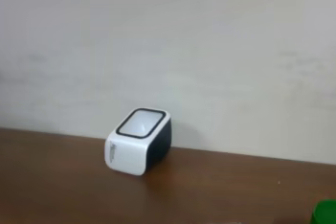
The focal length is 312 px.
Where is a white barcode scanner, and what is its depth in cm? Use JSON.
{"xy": [138, 140], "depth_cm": 54.4}
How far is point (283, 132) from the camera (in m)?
0.614
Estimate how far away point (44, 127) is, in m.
0.740
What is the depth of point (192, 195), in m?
0.504
